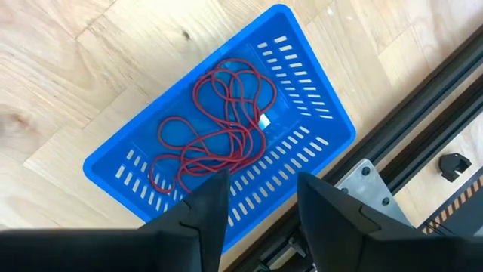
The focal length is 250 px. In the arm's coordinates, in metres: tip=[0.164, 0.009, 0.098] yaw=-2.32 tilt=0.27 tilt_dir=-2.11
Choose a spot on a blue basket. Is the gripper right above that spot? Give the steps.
Blue basket: pixel (309, 131)
Going straight down, the gripper lands at: (222, 122)
Offset right in the picture ~ 0.075 m
Offset up in the picture ~ -0.008 m
Picture right, in the arm's axes = (cos(yaw), sin(yaw)) = (cos(-2.32), sin(-2.32)) = (-0.681, -0.732)
Picture up, in the arm's axes = (-sin(yaw), cos(yaw)) = (0.732, -0.681)
Move = offset right * picture right + offset up * picture up = 0.075 * (-0.681, -0.732) + (-0.008) * (0.732, -0.681) = (-0.057, -0.049) m
Goal = tip + move = (0.164, 0.009) + (-0.057, -0.049) = (0.107, -0.040) m
Length of the move = sqrt((-0.057)**2 + (-0.049)**2) = 0.075 m
Lined up (within 0.02 m)? 0.075 >= 0.02, so no
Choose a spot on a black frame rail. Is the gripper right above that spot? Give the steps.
Black frame rail: pixel (453, 71)
Going straight down, the gripper lands at: (222, 122)
Offset right in the picture ~ 0.241 m
Offset up in the picture ~ 0.041 m
Picture right, in the arm's axes = (cos(yaw), sin(yaw)) = (cos(-2.32), sin(-2.32)) = (-0.681, -0.732)
Picture up, in the arm's axes = (-sin(yaw), cos(yaw)) = (0.732, -0.681)
Move = offset right * picture right + offset up * picture up = 0.241 * (-0.681, -0.732) + 0.041 * (0.732, -0.681) = (-0.134, -0.204) m
Goal = tip + move = (0.164, 0.009) + (-0.134, -0.204) = (0.030, -0.195) m
Length of the move = sqrt((-0.134)**2 + (-0.204)**2) = 0.244 m
Lined up (within 0.02 m)? 0.244 >= 0.02, so no
